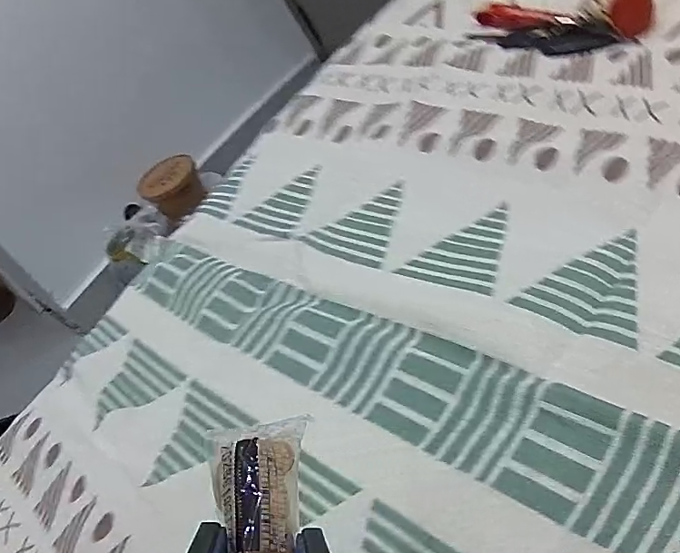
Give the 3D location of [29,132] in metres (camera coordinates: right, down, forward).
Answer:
(-0.625, -0.315, 1.273)

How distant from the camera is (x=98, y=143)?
1382 millimetres

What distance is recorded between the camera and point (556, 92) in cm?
42.7

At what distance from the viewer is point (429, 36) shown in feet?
1.841

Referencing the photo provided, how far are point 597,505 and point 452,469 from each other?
69mm

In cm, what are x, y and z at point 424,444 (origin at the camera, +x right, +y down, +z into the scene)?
(3.9, 7.4, 29.7)

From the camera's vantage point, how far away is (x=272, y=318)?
40.8cm

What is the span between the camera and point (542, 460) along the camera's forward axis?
0.849 feet

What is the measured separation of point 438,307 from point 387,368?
40 mm

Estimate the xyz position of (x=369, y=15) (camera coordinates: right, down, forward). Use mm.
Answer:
(78, -609, 1502)

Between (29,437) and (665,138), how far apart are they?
1.512 feet

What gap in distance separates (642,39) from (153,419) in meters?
0.421

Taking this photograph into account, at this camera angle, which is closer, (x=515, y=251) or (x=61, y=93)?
(x=515, y=251)

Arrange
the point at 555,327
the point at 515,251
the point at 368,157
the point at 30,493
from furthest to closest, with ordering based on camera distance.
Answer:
the point at 368,157 → the point at 30,493 → the point at 515,251 → the point at 555,327

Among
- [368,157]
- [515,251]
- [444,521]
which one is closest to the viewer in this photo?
[444,521]

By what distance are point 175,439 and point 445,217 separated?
20.5 centimetres

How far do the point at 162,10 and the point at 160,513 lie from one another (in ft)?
4.390

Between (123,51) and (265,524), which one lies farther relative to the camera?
(123,51)

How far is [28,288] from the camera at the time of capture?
1.455 meters

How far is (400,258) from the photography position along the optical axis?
0.392 meters

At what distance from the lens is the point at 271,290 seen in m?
0.431

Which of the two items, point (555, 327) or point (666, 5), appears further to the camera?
point (666, 5)

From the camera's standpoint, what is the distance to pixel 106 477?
37.3 cm
